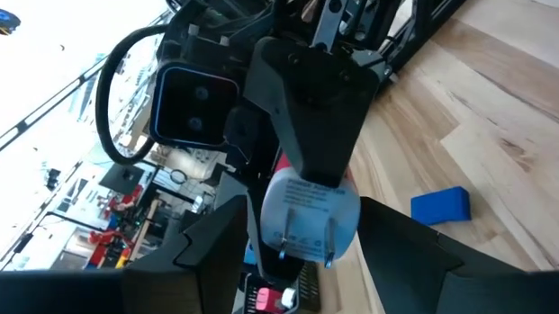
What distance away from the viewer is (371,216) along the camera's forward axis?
0.301ft

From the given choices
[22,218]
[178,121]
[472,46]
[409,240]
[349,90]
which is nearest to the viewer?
[409,240]

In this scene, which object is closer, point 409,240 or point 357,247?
point 409,240

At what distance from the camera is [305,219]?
89 millimetres

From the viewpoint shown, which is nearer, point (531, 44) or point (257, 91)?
point (257, 91)

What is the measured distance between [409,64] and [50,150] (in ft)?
14.757

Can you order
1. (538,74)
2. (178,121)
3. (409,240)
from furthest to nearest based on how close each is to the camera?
(538,74) → (178,121) → (409,240)

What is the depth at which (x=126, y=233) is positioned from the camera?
3743mm

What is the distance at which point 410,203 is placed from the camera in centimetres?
37.4

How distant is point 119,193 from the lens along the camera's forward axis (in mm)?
3978

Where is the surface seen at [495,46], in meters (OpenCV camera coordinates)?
(0.279, -0.143, 0.371)

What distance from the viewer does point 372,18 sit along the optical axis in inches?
5.76

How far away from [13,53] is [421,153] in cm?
434.6

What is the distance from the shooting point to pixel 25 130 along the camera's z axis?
3422 millimetres

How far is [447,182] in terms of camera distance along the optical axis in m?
0.342

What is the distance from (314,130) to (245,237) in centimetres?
4.3

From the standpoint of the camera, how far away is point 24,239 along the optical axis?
3.342 m

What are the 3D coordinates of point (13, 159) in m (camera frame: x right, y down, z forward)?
(-3.070, 0.032, 3.359)

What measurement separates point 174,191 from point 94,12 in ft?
8.578

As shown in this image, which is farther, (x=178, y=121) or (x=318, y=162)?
(x=178, y=121)

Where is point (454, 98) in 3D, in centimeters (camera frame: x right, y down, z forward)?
(23.7, -7.9, 39.0)

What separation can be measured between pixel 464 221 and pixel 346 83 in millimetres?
259

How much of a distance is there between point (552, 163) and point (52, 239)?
4.465 meters
